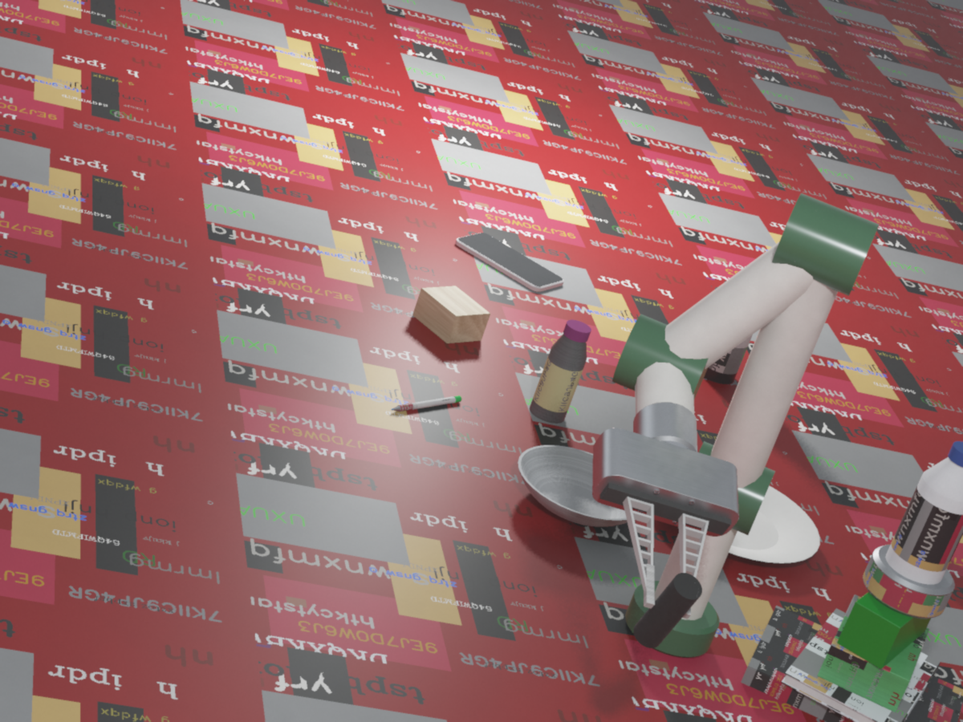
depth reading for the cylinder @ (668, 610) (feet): 6.1
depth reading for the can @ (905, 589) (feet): 7.0
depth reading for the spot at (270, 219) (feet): 9.4
